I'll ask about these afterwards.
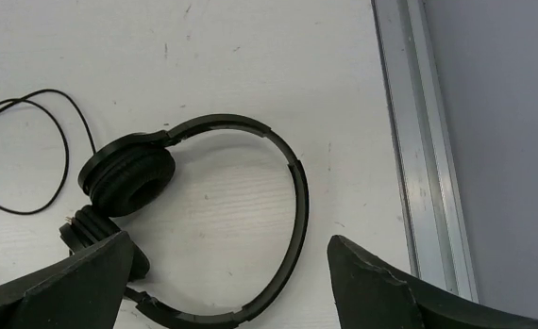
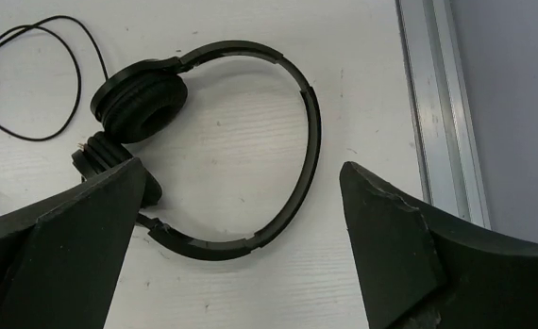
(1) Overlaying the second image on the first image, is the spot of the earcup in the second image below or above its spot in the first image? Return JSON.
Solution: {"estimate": "above"}
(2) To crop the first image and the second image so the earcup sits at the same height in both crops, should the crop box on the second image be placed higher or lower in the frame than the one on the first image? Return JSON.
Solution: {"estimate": "higher"}
